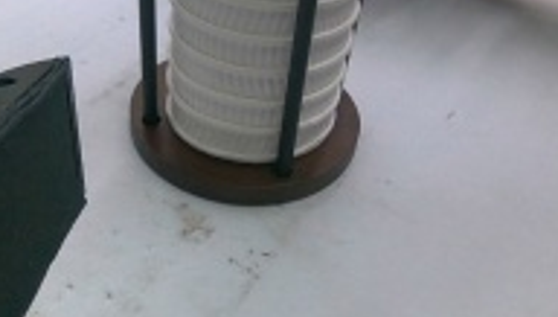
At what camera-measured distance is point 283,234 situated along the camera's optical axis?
25.8cm

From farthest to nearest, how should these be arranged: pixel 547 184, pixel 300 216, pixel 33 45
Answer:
pixel 33 45, pixel 547 184, pixel 300 216

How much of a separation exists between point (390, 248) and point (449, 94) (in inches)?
4.95

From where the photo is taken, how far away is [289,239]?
25.6 centimetres

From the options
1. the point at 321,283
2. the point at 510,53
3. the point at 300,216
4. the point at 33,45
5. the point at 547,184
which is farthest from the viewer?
the point at 510,53

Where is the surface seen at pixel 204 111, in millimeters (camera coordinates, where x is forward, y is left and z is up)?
(254, 30, 19)

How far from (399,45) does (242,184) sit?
0.171 metres

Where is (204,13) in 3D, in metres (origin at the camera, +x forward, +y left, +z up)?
(0.227, 0.027, 0.053)

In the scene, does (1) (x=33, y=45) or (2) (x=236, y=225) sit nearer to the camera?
(2) (x=236, y=225)

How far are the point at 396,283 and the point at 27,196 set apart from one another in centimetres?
18.6

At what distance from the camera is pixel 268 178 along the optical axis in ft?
0.870

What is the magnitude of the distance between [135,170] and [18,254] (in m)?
0.197

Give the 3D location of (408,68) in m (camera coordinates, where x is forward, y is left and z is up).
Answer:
(0.366, -0.075, 0.053)

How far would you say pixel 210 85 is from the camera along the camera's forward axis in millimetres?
245

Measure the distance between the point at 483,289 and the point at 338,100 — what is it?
97 millimetres

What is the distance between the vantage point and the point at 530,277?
25.7 centimetres

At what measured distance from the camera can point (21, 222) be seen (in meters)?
0.080

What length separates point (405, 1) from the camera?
43.3 centimetres

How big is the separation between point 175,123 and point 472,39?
0.730 ft

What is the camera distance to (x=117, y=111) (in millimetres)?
302

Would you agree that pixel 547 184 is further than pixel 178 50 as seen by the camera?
Yes

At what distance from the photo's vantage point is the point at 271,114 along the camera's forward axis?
0.250 m

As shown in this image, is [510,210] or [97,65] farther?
[97,65]
